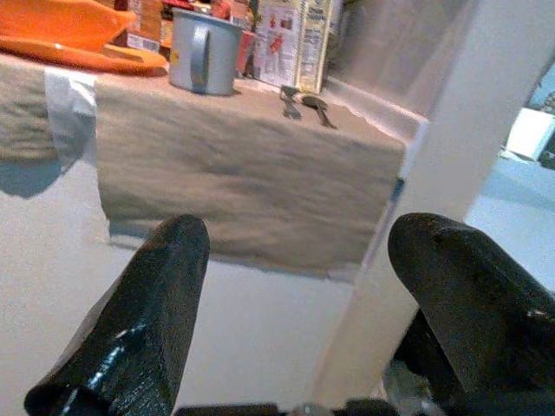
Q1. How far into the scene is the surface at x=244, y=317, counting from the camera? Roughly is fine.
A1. 497 mm.

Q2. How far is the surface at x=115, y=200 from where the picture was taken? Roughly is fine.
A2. 377 mm.

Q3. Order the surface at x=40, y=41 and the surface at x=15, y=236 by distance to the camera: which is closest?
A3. The surface at x=40, y=41.

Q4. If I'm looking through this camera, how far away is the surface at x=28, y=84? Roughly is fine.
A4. 328 mm.

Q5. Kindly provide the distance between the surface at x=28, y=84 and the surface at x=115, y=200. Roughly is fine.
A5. 132 mm.

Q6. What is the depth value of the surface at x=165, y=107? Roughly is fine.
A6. 346 mm.

